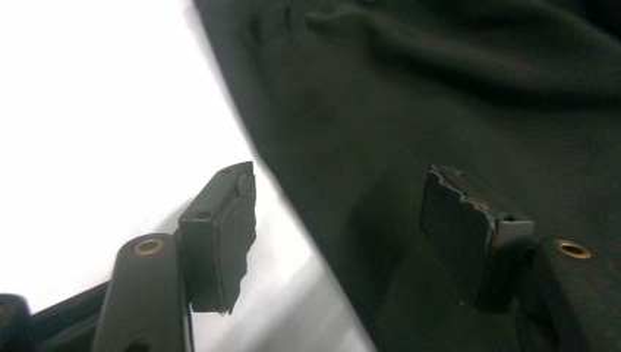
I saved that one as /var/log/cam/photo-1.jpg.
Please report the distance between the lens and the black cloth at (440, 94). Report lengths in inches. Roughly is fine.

5

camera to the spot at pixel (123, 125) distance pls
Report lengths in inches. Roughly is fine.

5

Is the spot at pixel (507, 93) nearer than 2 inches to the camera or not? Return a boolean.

False

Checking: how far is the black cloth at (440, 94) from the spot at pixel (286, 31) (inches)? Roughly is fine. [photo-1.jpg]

3

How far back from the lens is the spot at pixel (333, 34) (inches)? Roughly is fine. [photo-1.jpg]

6

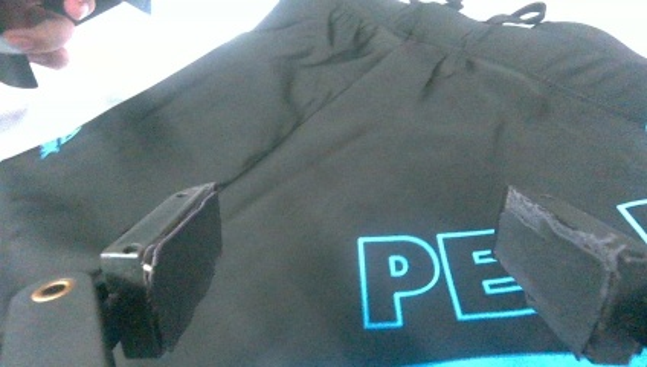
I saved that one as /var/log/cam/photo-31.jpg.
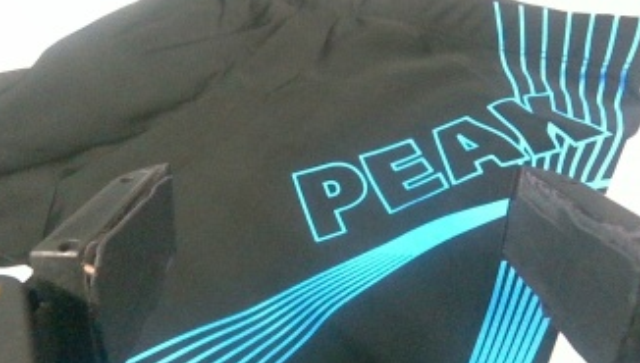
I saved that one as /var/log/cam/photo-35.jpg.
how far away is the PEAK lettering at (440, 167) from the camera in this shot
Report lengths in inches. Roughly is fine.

8

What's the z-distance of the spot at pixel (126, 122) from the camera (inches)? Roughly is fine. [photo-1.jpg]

5

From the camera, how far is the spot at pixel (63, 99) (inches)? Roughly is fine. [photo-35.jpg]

10

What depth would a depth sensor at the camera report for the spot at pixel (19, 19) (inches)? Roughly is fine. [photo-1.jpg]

5

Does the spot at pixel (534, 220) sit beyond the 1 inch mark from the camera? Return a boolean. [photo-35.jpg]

True

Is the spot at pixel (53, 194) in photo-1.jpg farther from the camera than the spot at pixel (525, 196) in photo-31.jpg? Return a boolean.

True

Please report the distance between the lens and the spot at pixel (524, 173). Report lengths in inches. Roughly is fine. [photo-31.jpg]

6

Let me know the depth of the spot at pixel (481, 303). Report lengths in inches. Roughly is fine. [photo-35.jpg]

6

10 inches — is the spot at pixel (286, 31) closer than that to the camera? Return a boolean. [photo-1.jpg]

True

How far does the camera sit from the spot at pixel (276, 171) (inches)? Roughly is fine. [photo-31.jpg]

7

